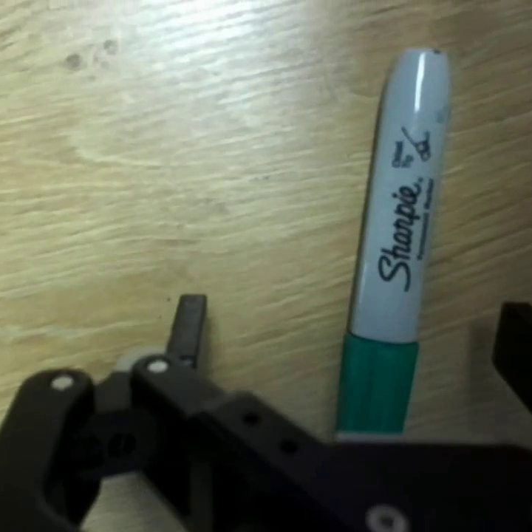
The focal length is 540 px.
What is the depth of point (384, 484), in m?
0.085
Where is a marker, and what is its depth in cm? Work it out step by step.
Pixel: (400, 222)
Edge pixels: (360, 239), (427, 247)
Apparent span = √((427 - 360)² + (247 - 239)²) = 67 px
Actual span ≈ 2.0 cm
Distance = focal length × actual span / apparent span = 540 × 2.0 / 67 = 16.1 cm
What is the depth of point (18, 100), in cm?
16.4
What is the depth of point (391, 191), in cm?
16.0
